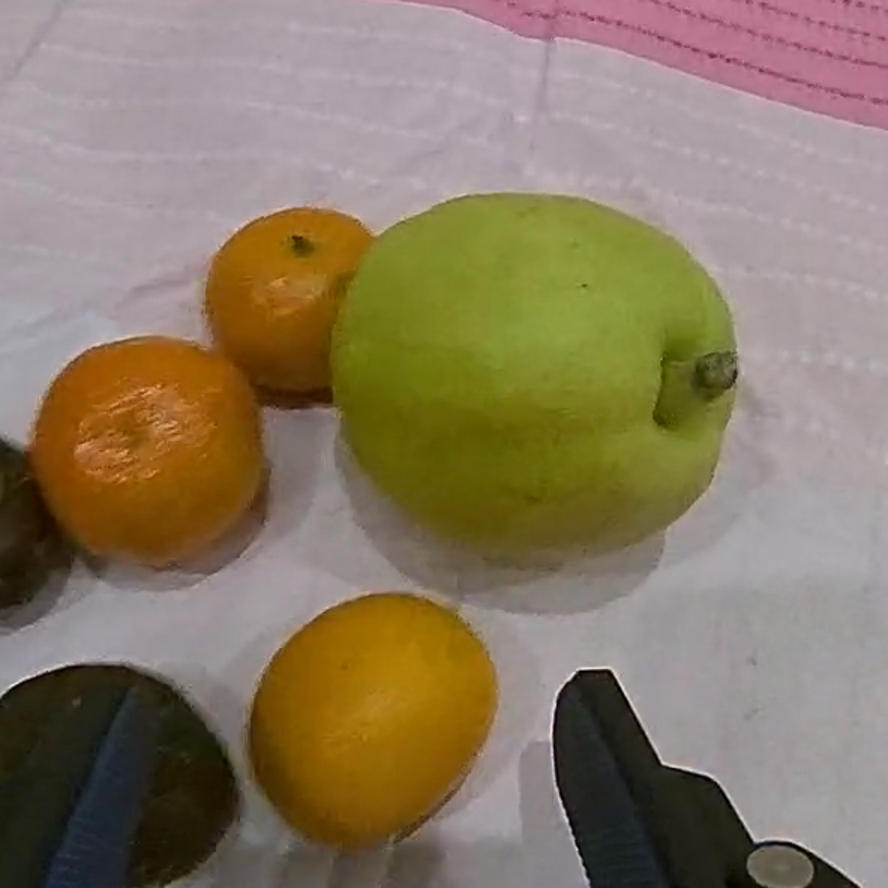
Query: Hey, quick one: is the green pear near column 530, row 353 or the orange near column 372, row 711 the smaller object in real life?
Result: orange
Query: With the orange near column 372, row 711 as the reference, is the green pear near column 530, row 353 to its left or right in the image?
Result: right
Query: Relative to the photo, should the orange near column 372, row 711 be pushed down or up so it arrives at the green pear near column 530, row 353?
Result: up
